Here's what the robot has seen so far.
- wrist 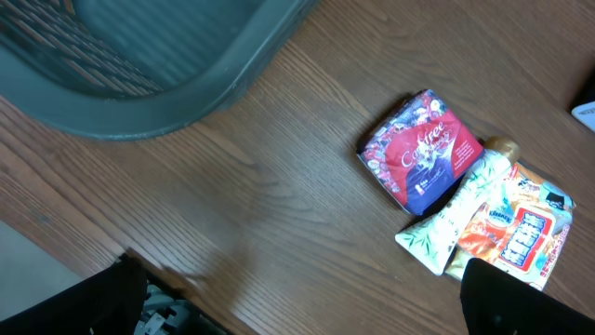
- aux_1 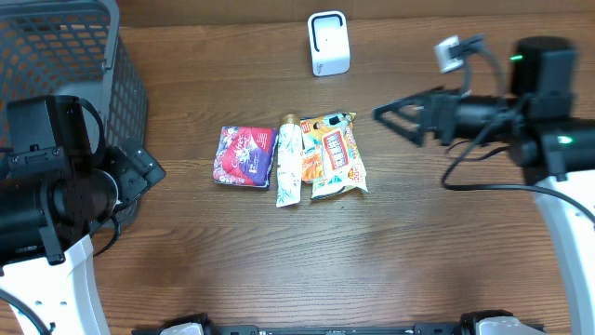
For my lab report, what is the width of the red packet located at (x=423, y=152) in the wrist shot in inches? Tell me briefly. The red packet located at (x=423, y=152) in the wrist shot: about 5.1 inches.
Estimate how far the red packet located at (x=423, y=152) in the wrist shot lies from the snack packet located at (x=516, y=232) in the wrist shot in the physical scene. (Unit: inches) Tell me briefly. I'd say 7.6 inches.
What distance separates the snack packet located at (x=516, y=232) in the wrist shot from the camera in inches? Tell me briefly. Somewhere near 16.8 inches.
